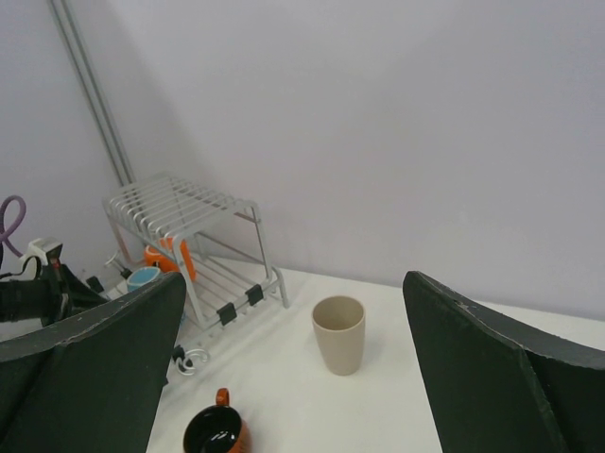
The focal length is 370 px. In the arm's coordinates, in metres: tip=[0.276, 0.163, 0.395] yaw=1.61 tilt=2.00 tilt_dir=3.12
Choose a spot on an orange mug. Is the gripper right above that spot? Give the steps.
Orange mug: pixel (217, 429)
Where the gripper would land: below the picture
Offset right in the picture ≈ -0.148 m
Offset up in the picture ≈ 0.199 m
Picture right, in the arm's axes = (cos(yaw), sin(yaw)) = (cos(1.61), sin(1.61)) = (-0.039, 0.999)
Picture up, in the arm's axes = (-sin(yaw), cos(yaw)) = (-0.999, -0.039)
Move = offset right × picture right + offset up × picture up = -0.148 × (-0.039, 0.999) + 0.199 × (-0.999, -0.039) = (-0.193, -0.156) m
Target = tip + move = (0.276, 0.163) + (-0.193, -0.156) = (0.083, 0.007) m
Distance to move = √((-0.193)² + (-0.156)²) = 0.248 m
Lined up (within 0.02 m)? 0.248 ≥ 0.02, so no
